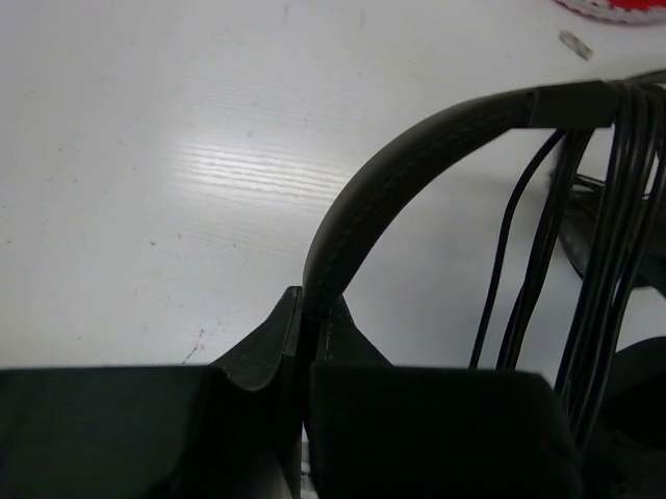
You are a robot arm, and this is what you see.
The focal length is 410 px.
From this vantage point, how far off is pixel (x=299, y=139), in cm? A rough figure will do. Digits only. 35
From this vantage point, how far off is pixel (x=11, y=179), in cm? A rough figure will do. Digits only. 37
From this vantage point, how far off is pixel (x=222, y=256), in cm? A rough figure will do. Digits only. 36
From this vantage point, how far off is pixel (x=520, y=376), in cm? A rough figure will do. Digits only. 3
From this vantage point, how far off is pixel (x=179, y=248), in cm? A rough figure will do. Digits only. 37
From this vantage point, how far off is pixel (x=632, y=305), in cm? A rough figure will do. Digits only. 35
